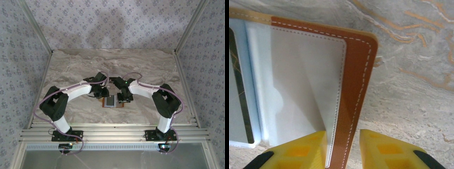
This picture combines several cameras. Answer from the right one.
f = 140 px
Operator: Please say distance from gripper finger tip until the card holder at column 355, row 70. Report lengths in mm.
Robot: 49 mm away.
